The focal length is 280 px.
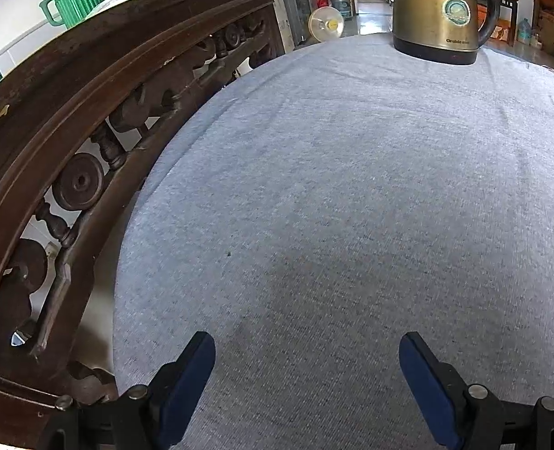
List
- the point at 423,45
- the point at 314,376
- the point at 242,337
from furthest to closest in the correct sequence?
the point at 423,45 > the point at 242,337 > the point at 314,376

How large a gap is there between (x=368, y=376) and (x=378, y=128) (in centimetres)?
21.9

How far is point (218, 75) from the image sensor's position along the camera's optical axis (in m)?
0.439

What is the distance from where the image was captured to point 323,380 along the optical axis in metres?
0.129

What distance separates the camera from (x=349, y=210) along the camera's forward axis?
0.635 feet

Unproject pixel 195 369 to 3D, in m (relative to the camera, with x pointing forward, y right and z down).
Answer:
(0.089, -0.031, 0.052)

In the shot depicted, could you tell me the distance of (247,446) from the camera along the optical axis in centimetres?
11.4

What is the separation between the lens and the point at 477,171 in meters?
0.187

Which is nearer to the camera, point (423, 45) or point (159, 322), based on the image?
point (159, 322)

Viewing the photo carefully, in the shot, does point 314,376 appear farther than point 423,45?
No

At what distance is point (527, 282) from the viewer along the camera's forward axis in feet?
0.404

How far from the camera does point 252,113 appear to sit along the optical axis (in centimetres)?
32.0

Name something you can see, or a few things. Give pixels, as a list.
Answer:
- brass electric kettle (441, 10)

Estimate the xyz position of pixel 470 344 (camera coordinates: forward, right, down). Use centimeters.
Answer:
(11.6, 10.7, 6.4)

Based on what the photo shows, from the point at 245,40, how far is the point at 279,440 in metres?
0.670

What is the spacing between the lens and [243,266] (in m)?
0.186

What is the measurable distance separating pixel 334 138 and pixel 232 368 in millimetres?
211

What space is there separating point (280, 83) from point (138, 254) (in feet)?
0.957
